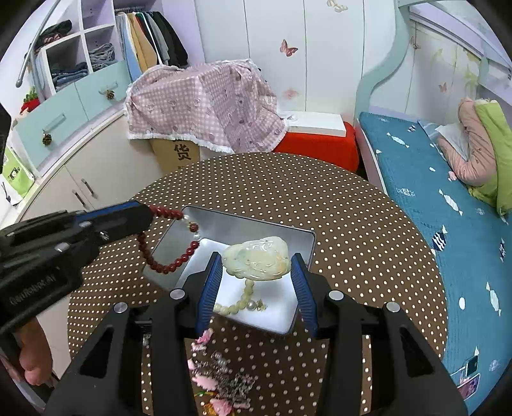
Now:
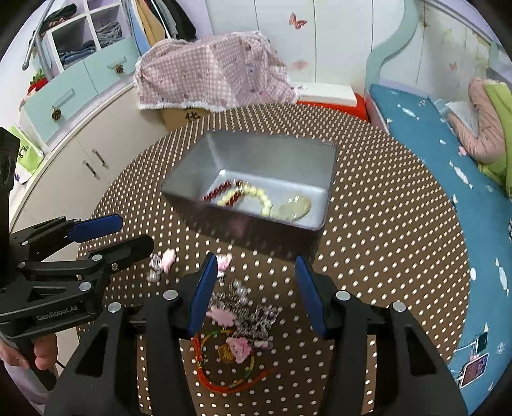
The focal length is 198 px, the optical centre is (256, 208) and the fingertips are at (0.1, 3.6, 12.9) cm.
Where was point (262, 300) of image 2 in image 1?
[240, 370]
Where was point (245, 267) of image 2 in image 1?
[225, 341]
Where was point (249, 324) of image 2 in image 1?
[229, 388]
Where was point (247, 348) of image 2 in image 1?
[228, 408]
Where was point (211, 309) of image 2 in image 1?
[195, 376]
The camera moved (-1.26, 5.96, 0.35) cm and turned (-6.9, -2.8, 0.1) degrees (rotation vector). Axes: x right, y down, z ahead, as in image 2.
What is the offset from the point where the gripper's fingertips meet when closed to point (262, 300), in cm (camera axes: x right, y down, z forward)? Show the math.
In image 1: (240, 370)
Lens distortion: too large to triangulate
Depth by eye ≈ 16.0 cm
Right of the camera ≈ 0.5 cm
Down from the camera ≈ 8.1 cm
Offset = (right, down, depth) − fingertips = (0.5, 8.1, 16.0) − (0.1, 3.6, 12.9) = (0.4, 4.5, 3.1) cm
If I closed now, would that point be between the fingertips? no
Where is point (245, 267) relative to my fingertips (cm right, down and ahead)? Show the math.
In image 1: (225, 341)
Lens distortion: too large to triangulate
Depth by eye ≈ 18.1 cm
Right of the camera ≈ -1.0 cm
Down from the camera ≈ 5.6 cm
Offset = (right, down, depth) − fingertips = (-1.0, 5.6, 18.1) − (0.1, 3.6, 12.9) = (-1.1, 2.0, 5.2) cm
If I closed now, would that point be between the fingertips? no
